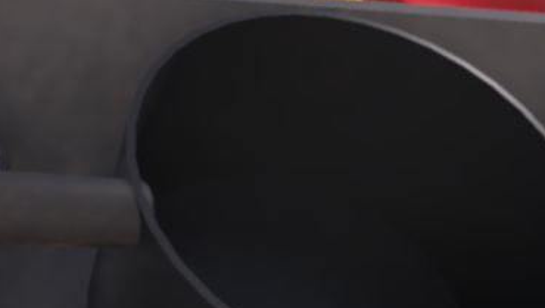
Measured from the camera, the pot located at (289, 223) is 46.5 cm away.
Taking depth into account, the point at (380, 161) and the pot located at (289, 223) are 4.8 cm apart.
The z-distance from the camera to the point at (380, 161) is 46.6 cm.
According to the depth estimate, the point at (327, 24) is 42.2 cm from the camera.
